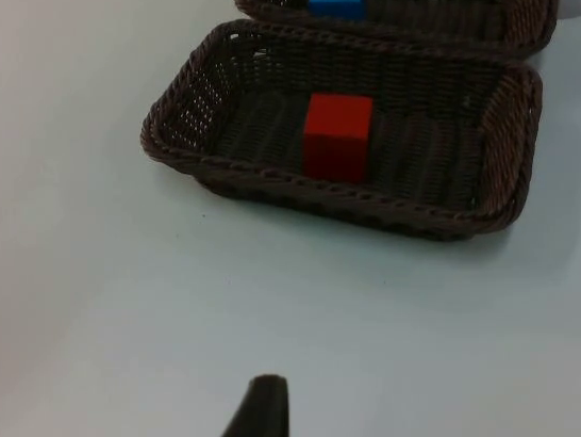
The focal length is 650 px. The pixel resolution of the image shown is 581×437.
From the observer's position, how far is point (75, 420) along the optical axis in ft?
1.37

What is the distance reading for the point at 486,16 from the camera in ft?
2.24

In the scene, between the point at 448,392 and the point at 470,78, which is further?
the point at 470,78

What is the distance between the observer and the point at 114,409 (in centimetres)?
42.1

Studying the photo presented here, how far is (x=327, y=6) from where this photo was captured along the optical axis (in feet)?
2.05

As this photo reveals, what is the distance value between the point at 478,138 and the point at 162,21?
1.257ft

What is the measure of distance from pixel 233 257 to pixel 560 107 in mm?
338

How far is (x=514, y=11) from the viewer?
668 mm

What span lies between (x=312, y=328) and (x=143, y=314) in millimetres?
124

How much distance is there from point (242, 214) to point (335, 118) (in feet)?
0.36

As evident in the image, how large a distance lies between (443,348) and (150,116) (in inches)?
11.29

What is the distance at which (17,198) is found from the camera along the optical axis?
21.97 inches

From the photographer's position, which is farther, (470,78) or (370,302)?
(470,78)

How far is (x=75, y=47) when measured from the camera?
71.2cm

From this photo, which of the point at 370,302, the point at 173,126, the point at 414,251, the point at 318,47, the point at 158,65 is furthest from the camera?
the point at 158,65

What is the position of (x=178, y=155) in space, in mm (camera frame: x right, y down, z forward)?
(-85, -48, 492)

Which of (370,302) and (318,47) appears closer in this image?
(370,302)

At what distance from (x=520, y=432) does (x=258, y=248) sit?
22.7 cm

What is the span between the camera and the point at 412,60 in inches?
22.30

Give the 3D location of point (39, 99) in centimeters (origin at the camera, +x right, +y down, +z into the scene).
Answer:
(-24.8, -11.7, 65.2)

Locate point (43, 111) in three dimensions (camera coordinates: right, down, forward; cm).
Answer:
(-24.0, -10.4, 63.8)

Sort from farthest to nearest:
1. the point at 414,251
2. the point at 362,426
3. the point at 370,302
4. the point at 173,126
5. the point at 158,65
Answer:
the point at 158,65, the point at 173,126, the point at 414,251, the point at 370,302, the point at 362,426

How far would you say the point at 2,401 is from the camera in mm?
430
